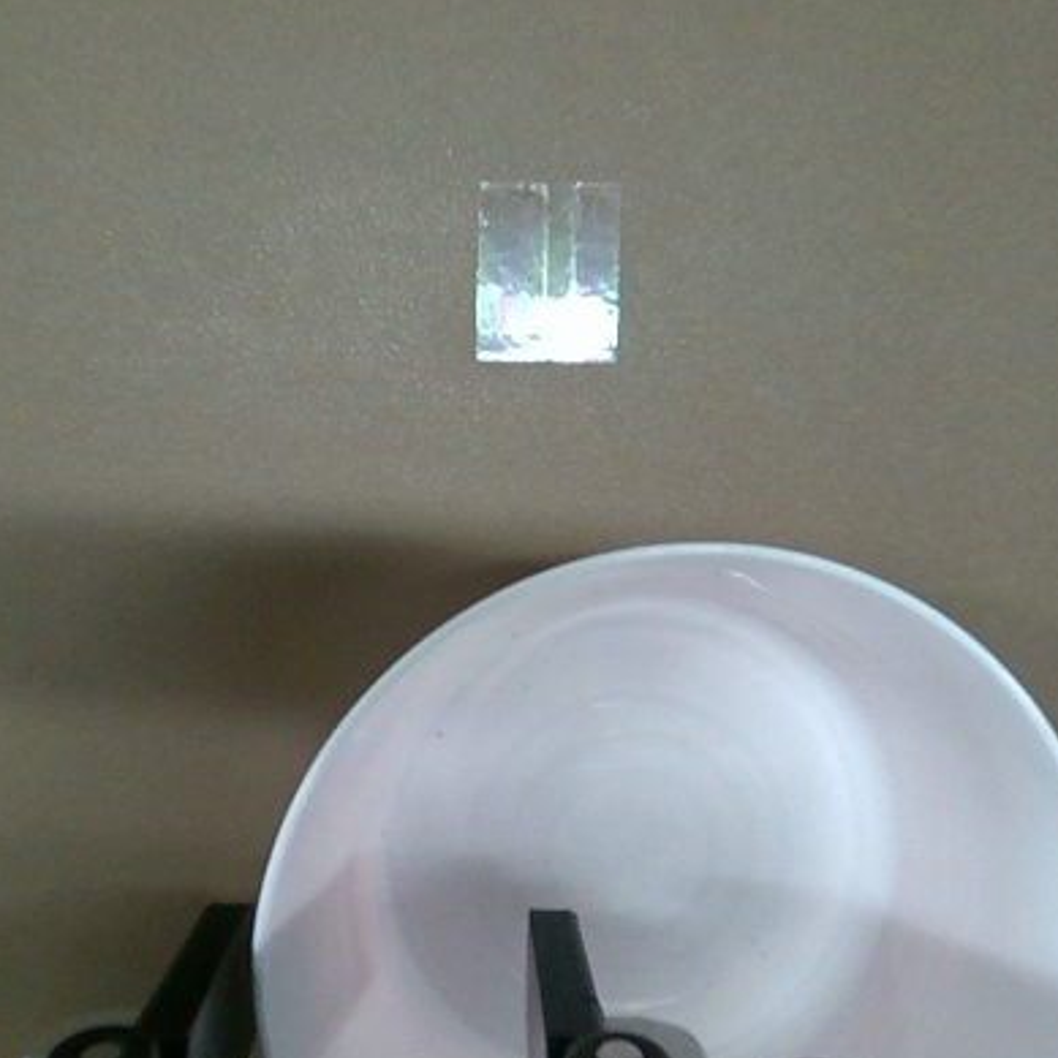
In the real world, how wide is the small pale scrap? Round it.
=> Just about 2 cm.
